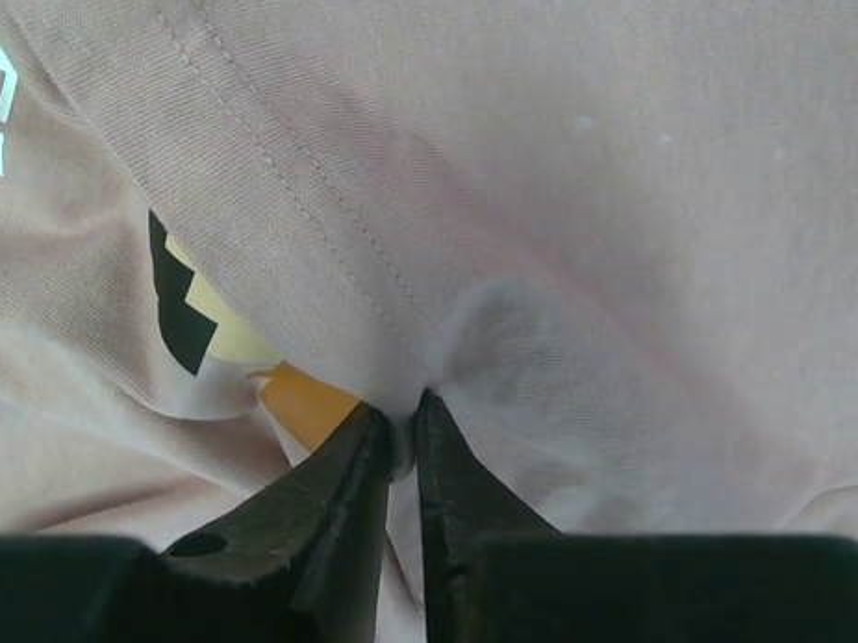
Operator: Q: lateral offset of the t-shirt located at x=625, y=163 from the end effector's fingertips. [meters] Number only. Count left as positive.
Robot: -0.044
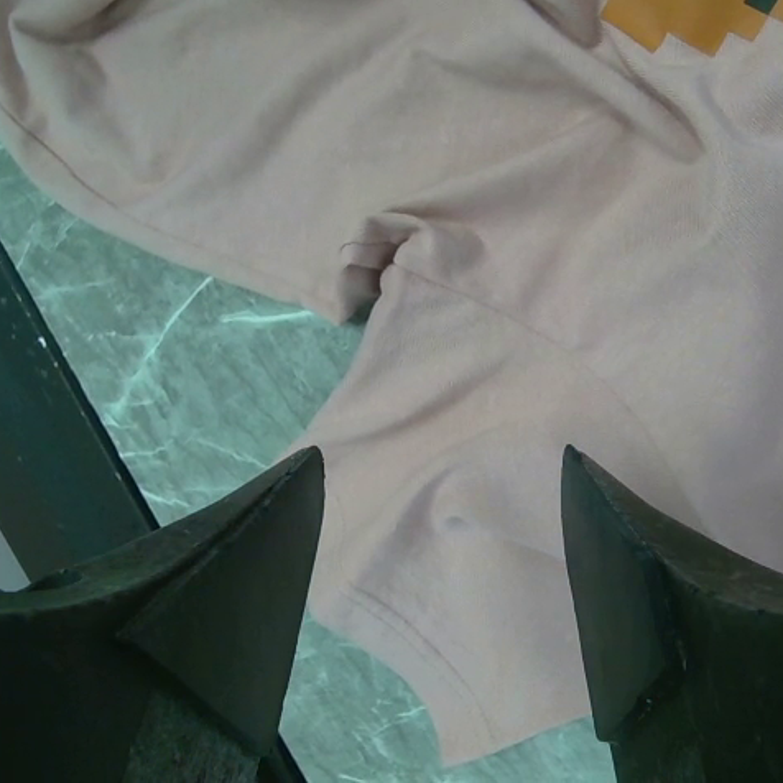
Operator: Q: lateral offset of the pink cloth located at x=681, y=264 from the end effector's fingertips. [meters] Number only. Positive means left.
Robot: -0.064
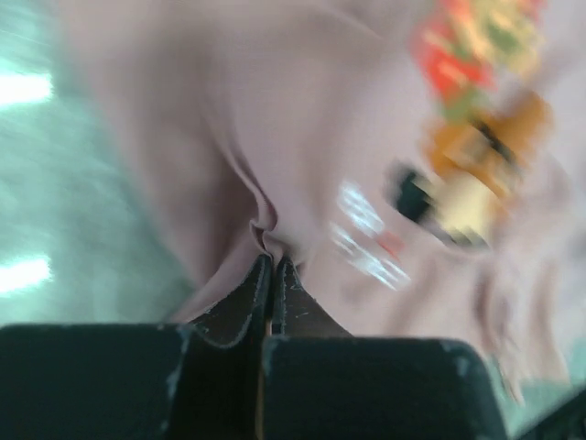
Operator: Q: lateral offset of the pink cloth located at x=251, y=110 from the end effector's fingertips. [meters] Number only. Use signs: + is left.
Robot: 0.014
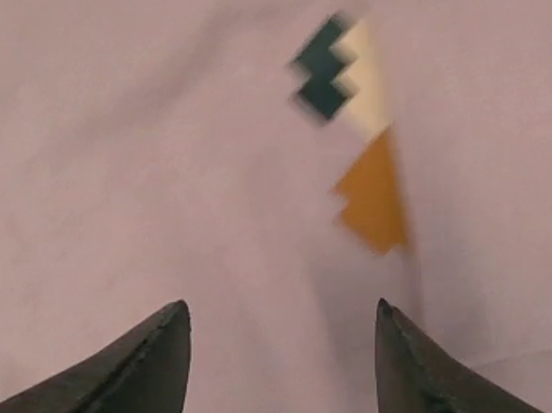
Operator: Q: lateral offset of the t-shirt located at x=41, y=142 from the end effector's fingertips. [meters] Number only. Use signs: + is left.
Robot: 0.082
